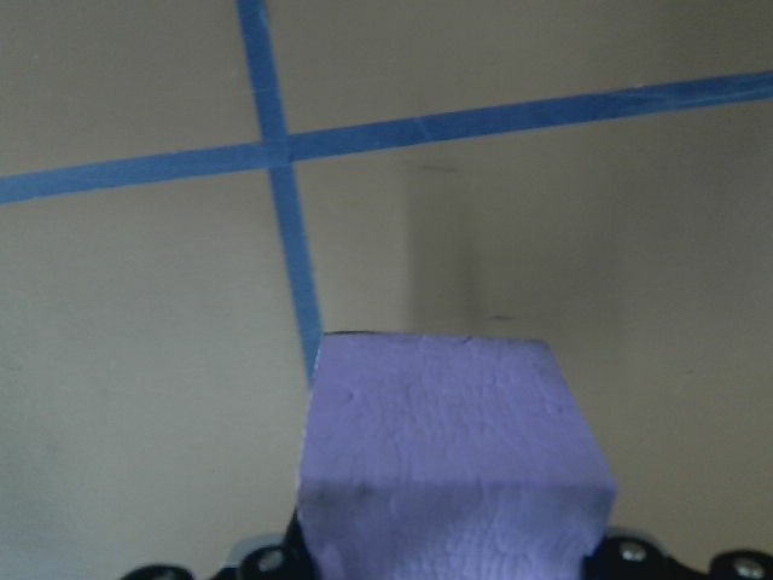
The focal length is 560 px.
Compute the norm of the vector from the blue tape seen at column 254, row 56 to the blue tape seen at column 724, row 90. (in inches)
6.8

